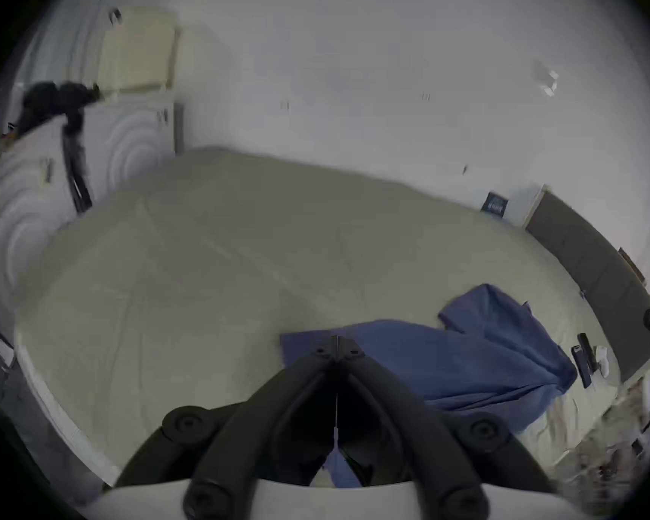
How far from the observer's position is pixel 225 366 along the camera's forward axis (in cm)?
23.2

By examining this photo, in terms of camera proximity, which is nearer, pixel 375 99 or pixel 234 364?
pixel 234 364

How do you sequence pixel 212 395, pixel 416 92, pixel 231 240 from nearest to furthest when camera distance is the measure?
1. pixel 212 395
2. pixel 231 240
3. pixel 416 92

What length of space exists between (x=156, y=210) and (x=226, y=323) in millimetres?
396

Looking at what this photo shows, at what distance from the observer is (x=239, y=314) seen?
293mm

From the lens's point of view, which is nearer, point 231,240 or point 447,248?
point 231,240

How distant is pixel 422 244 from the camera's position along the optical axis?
52.9cm

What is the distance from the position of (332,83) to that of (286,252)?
84.0 cm

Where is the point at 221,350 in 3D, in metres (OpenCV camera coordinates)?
(-0.137, 0.119, 0.247)

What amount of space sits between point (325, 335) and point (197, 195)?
513mm

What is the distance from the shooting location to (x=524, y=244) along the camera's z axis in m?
0.73

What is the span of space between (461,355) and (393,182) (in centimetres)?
86.5

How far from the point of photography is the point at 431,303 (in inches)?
14.60

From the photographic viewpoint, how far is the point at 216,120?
88.3 cm

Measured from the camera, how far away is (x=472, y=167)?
0.87m

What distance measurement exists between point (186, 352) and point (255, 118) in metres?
1.05

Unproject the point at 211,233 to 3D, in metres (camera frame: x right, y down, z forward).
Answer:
(-0.239, -0.052, 0.409)

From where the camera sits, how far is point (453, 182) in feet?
3.10

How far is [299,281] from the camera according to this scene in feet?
1.18

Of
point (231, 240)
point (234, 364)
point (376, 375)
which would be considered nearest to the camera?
point (376, 375)

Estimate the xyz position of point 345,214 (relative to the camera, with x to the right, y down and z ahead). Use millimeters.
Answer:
(56, -125, 574)

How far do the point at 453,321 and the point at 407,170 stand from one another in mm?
857
